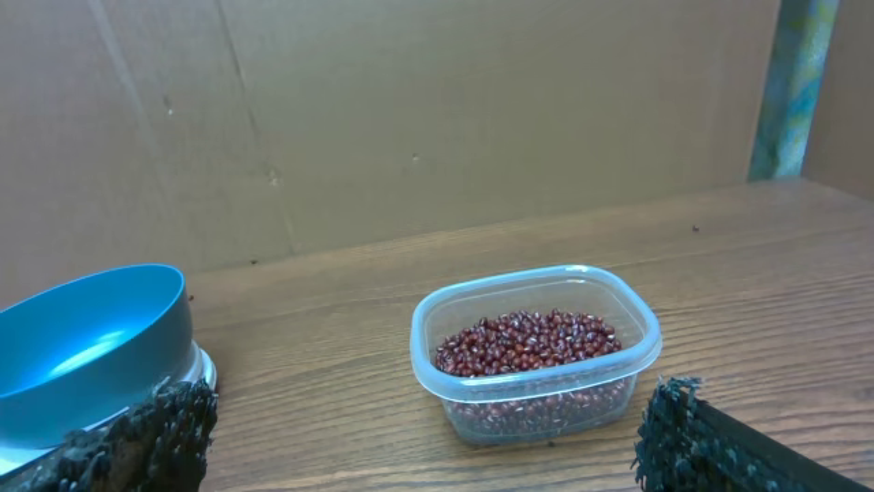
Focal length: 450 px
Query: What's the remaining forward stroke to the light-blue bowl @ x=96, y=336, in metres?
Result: About 0.25 m.
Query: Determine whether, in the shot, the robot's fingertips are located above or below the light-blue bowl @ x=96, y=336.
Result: Below.
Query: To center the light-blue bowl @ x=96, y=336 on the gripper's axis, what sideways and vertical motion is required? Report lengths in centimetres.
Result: Left: 31 cm, then down: 17 cm.
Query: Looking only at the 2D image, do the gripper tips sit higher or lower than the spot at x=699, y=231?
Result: Lower.
